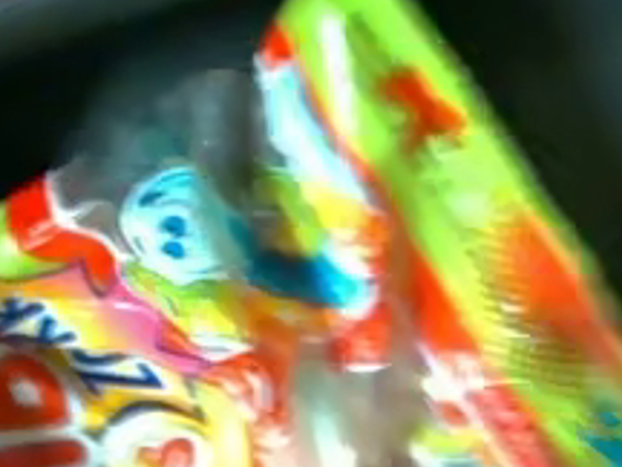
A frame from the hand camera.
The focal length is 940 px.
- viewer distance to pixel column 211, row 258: 0.150 m
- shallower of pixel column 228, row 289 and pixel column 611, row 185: Pixel column 228, row 289
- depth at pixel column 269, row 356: 0.157 m
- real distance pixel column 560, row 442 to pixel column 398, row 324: 0.035 m
